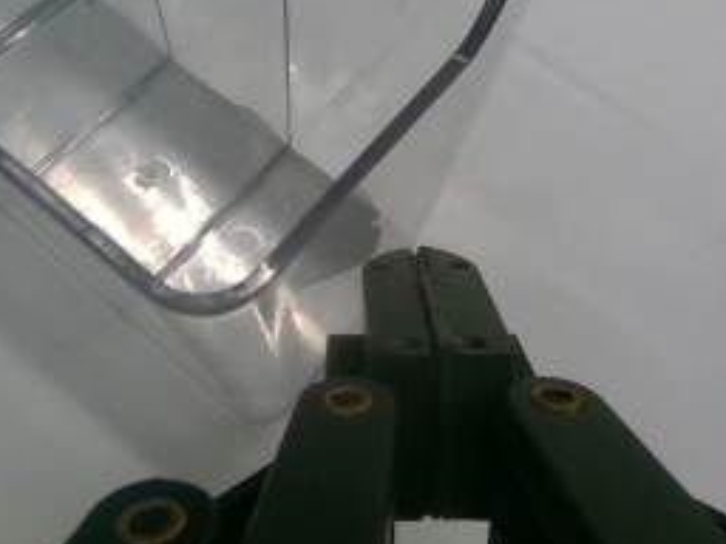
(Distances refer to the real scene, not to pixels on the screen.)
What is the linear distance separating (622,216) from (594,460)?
0.367 ft

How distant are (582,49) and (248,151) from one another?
10.1 centimetres

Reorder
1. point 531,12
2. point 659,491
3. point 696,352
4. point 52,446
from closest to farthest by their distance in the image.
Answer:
point 659,491 < point 52,446 < point 696,352 < point 531,12

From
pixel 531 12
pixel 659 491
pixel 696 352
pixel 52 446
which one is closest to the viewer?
pixel 659 491

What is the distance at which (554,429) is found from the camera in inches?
2.63

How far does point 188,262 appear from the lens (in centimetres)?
14.4

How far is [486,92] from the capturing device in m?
0.170

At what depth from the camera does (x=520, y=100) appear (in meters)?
0.169

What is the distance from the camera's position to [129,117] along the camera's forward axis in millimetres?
156

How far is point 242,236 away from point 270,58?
0.180 feet

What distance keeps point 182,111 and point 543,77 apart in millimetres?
99

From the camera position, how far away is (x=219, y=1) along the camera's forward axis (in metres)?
0.173

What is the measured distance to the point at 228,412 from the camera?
0.122 metres

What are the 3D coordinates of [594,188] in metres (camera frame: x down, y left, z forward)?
(-0.022, -0.061, 0.161)

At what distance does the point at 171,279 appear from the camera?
0.139 m

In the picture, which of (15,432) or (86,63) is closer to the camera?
(15,432)

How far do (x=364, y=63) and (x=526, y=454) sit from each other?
13.5cm

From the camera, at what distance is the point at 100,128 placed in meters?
0.154

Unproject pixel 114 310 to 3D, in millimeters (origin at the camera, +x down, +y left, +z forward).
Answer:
(9, 56, 137)

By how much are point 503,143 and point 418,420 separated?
104 millimetres

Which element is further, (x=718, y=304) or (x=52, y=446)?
(x=718, y=304)

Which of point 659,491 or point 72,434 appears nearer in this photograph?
point 659,491

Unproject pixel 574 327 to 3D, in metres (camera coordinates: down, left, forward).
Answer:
(0.013, -0.050, 0.147)
